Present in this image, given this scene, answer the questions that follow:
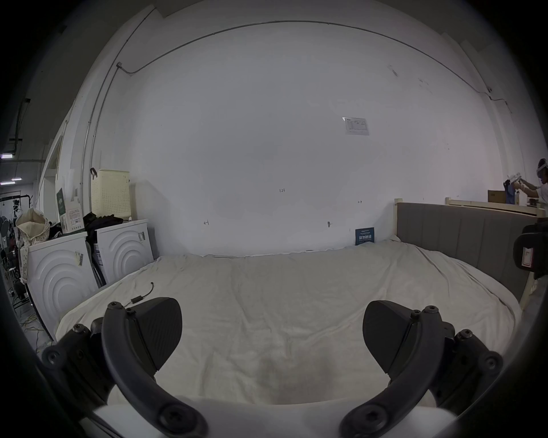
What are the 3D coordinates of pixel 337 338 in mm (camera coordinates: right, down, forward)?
(174, 328, 348)

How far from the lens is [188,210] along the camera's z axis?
127.5cm

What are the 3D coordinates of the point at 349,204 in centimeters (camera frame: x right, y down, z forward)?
(58.6, -12.0, 117.8)

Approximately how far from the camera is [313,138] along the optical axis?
1.14 m

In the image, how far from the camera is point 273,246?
1250 millimetres

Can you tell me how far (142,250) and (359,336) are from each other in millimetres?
1575

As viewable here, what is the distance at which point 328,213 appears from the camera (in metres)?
1.20

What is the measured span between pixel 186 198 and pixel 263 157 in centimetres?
73.8

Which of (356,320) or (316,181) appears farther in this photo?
(316,181)

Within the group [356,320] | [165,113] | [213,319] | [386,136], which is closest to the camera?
[356,320]

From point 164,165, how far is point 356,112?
1.79 meters

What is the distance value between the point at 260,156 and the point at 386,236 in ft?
4.04

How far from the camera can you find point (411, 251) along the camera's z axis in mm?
753

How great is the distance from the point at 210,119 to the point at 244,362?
5.161 ft

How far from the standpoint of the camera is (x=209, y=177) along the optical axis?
122.9 cm

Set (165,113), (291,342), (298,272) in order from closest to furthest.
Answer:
(291,342) → (298,272) → (165,113)

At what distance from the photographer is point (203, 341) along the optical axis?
35.7 centimetres

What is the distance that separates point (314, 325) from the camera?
41.6cm

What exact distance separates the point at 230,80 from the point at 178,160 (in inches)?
35.11

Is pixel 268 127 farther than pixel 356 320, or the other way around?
pixel 268 127

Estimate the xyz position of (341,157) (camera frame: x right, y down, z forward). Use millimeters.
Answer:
(521, -484, 1139)

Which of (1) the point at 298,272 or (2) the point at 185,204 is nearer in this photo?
(1) the point at 298,272

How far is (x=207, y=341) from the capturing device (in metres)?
0.36
